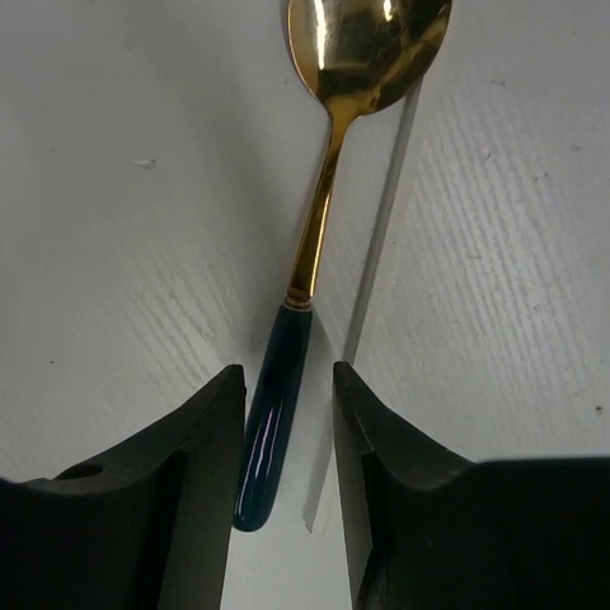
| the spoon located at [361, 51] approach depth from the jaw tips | 0.06 m |
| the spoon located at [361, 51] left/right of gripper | right |
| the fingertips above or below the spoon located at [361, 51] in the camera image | below |
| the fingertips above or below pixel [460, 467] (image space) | above |
